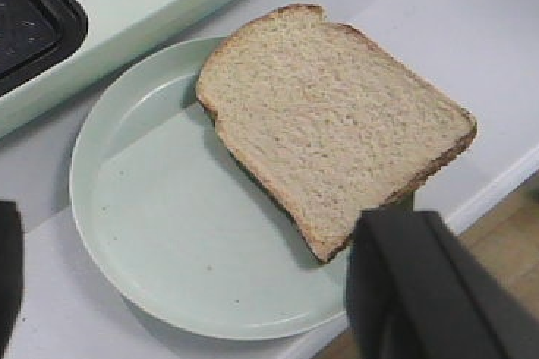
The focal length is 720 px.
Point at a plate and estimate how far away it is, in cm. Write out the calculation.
Position in the image: (180, 232)
Edges: (116, 80), (267, 338)
Span in the image = √((267 − 116)² + (338 − 80)²) = 299 px
Real span ≈ 16.7 cm
Distance from the camera = focal length × real span ÷ span in the image = 720 × 16.7 ÷ 299 = 40.2 cm
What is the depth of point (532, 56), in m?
0.454
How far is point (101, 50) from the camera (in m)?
0.397
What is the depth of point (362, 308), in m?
0.106
